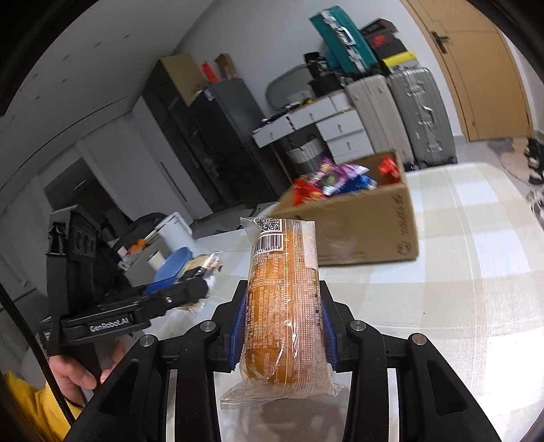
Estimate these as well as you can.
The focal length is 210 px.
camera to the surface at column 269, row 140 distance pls Roughly 1.900 m.
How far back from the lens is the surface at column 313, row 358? Roughly 0.082 m.
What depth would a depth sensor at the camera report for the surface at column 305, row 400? Roughly 0.166 m.
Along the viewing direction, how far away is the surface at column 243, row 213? Roughly 2.626 m.
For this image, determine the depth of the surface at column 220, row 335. Roughly 0.075 m.
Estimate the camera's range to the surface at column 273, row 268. Roughly 0.108 m.
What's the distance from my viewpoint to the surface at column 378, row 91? Roughly 1.151 m.
